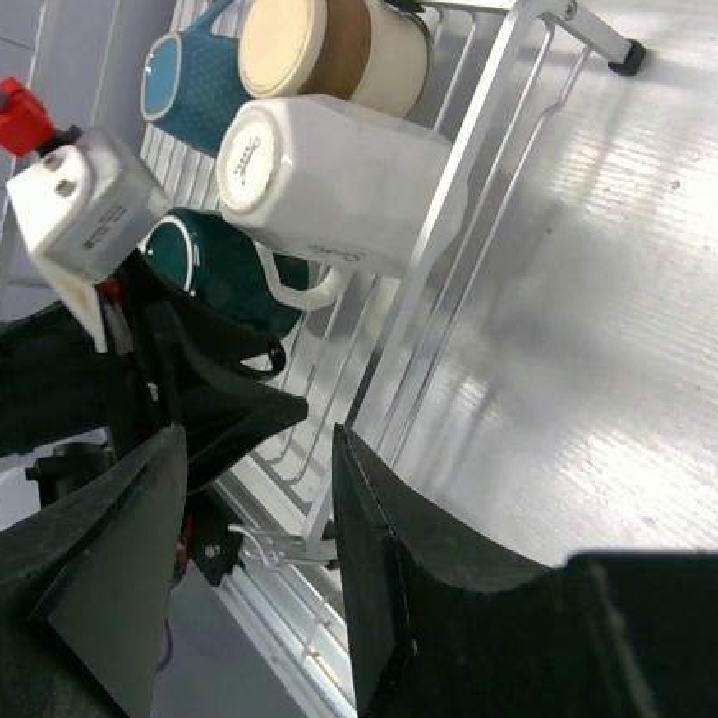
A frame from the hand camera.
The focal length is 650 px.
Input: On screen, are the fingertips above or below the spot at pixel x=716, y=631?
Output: above
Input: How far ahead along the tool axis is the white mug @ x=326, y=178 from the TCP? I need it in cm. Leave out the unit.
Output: 16.1
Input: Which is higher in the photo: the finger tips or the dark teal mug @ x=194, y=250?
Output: the dark teal mug @ x=194, y=250
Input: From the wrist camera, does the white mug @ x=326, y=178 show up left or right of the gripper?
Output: right
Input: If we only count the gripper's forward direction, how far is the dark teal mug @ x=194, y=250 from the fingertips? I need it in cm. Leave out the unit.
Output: 22.6
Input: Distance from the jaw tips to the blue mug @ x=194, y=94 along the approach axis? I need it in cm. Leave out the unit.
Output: 27.2
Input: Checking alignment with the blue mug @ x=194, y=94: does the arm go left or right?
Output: left
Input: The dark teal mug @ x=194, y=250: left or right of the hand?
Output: left
